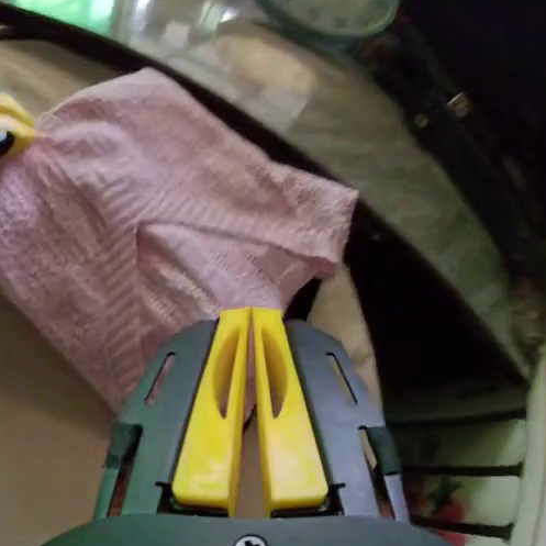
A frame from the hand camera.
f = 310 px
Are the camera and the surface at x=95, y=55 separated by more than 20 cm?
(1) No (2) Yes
(2)
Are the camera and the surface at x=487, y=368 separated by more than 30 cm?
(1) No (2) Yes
(2)
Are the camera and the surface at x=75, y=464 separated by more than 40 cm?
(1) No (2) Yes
(1)
